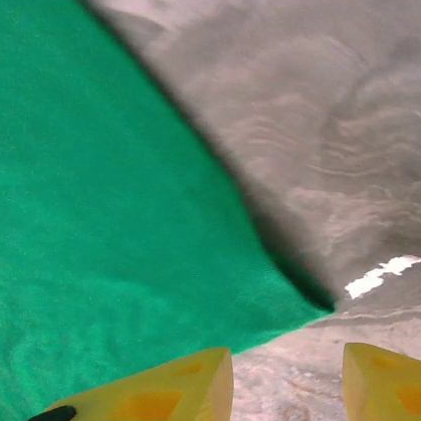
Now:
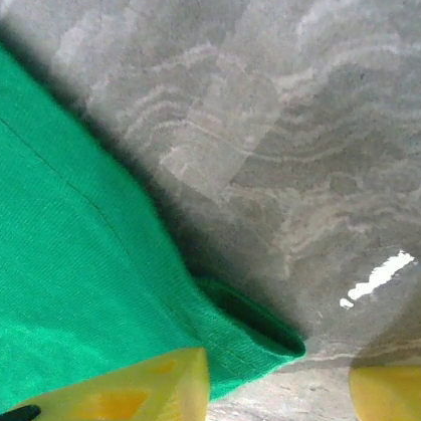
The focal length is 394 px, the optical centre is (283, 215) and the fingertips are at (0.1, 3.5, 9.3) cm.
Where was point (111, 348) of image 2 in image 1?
[178, 301]
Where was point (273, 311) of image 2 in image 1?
[315, 279]
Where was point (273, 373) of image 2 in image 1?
[308, 326]
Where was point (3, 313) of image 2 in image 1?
[90, 269]
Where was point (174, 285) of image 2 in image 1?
[243, 255]
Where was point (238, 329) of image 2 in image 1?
[286, 290]
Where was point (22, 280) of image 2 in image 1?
[116, 243]
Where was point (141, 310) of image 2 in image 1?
[211, 272]
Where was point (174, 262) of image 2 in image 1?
[248, 236]
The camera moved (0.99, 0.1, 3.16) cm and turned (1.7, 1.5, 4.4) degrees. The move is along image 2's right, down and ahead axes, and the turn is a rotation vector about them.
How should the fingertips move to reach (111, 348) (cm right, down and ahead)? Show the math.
Same point in image 1: (178, 301)
Lens distortion: small
Corrected for the turn = (178, 301) rotated by (-1.7, -1.5, -4.4) degrees = (174, 322)
Parallax in x = 174 - 111 = 63 px
Pixels from centre = 174 - 283 = -109 px
Depth = (focal length * move right - pixels from centre * move ahead) / parallax = (394 * 0.99 - (-109) * 3.16) / 63 = (390.06 - (-344.44)) / 63 = 734.5 / 63 = 11.7 cm
Right of the camera = (x - centre x) * depth / focal length = (111 - 283) * 11.7 / 394 = -5.1 cm
Down from the camera = (y - centre y) * depth / focal length = (348 - 215) * 11.7 / 394 = 3.9 cm
Offset = (right, down, depth) - fingertips = (-5.1, 3.9, 11.7) - (0.1, 3.5, 9.3) = (-5.2, 0.4, 2.4) cm
Between the fingers? no
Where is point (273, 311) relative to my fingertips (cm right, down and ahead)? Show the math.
Same point in image 1: (315, 279)
Lens distortion: small
Corrected for the turn = (315, 279) rotated by (-1.7, -1.5, -4.4) degrees = (310, 289)
Parallax in x = 310 - 273 = 37 px
Pixels from centre = 310 - 283 = 27 px
Depth = (focal length * move right - pixels from centre * move ahead) / parallax = (394 * 0.99 - 27 * 3.16) / 37 = (390.06 - 85.32) / 37 = 304.74 / 37 = 8.2 cm
Right of the camera = (x - centre x) * depth / focal length = (273 - 283) * 8.2 / 394 = -0.2 cm
Down from the camera = (y - centre y) * depth / focal length = (311 - 215) * 8.2 / 394 = 2.0 cm
Offset = (right, down, depth) - fingertips = (-0.2, 2.0, 8.2) - (0.1, 3.5, 9.3) = (-0.3, -1.5, -1.1) cm
Between the fingers? no
